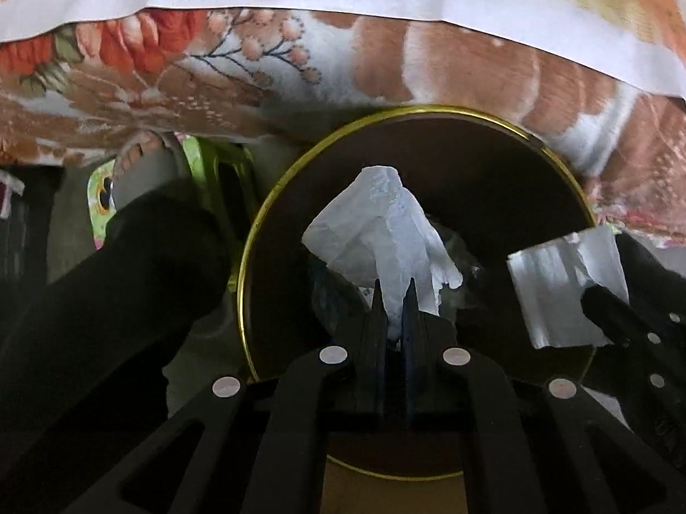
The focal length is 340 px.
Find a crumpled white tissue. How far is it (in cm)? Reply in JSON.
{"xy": [382, 224], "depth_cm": 12.0}
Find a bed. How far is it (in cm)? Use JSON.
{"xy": [332, 63], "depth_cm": 16.9}
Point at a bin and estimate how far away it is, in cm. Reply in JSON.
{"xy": [246, 263], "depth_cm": 17.0}
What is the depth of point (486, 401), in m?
0.063
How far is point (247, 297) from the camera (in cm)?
16.9
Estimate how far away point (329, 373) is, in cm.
7.4
